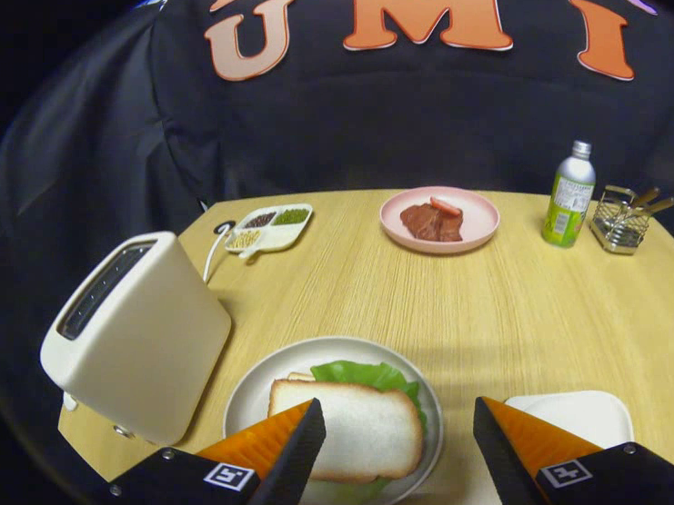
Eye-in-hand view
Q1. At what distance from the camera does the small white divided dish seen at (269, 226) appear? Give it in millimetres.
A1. 565 mm

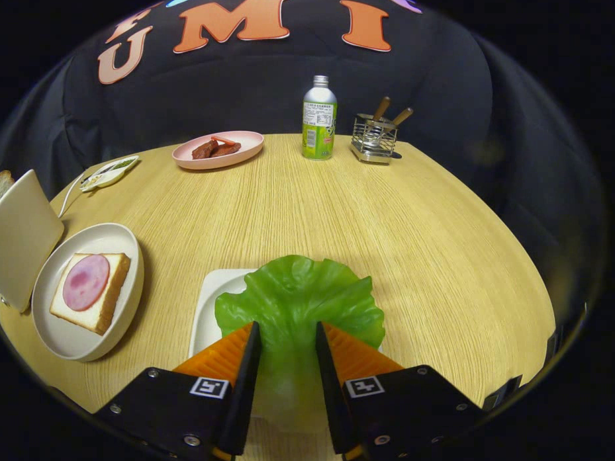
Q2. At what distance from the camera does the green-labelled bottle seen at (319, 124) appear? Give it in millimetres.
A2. 350 mm

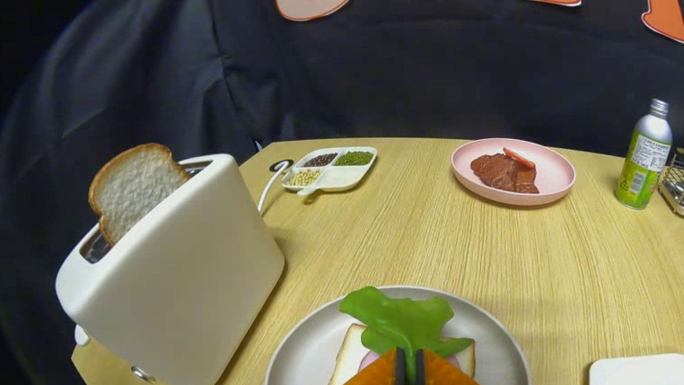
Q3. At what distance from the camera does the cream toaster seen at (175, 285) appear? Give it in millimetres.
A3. 189 mm

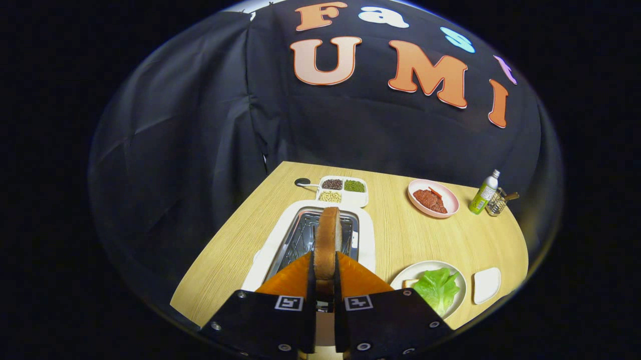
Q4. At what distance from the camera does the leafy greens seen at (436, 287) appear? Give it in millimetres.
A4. 193 mm

